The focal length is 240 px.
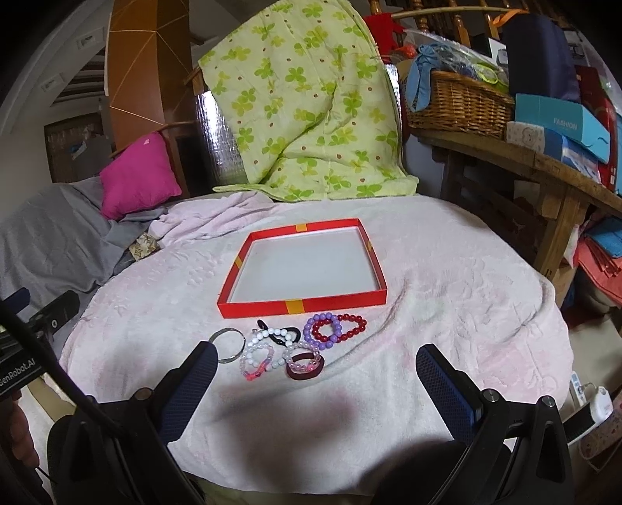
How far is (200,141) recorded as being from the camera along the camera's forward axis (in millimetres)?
1009

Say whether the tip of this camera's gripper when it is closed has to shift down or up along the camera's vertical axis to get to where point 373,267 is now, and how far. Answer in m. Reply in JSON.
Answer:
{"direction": "up", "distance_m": 0.047}

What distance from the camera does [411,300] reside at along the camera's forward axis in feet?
1.137

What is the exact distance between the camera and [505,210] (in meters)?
0.646

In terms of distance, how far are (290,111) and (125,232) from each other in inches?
32.25

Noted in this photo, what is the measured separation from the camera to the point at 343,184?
2.883 ft

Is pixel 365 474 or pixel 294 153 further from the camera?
pixel 294 153

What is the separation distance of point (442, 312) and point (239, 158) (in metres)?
1.117

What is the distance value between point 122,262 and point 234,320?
0.600m

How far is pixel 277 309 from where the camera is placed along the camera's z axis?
34.8 centimetres

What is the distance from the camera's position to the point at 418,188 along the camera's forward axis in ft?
3.533

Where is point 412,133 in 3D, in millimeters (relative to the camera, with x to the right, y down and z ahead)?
(463, -670, 926)

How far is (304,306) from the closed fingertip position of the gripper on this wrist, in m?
0.217

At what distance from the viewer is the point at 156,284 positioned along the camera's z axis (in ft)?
1.590

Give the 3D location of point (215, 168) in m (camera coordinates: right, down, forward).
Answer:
(-0.528, -0.556, 1.095)

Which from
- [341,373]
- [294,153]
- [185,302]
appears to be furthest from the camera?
[294,153]

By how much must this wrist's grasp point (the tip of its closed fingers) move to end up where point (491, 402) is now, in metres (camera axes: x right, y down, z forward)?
(0.059, 0.007, -0.074)

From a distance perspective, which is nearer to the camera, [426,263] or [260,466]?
[260,466]

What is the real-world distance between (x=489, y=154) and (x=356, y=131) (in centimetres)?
62.2

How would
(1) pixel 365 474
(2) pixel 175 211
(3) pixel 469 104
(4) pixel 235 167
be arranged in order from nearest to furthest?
(1) pixel 365 474, (3) pixel 469 104, (2) pixel 175 211, (4) pixel 235 167

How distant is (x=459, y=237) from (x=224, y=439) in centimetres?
59.7

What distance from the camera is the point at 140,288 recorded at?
0.485 meters

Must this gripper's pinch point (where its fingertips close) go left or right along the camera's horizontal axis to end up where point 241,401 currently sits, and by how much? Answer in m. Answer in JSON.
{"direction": "left", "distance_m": 0.090}

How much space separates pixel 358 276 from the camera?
1.335 ft

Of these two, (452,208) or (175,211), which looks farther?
(175,211)

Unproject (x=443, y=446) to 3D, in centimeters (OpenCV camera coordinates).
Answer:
(13.4, 18.1, 17.5)

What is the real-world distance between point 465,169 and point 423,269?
0.945m
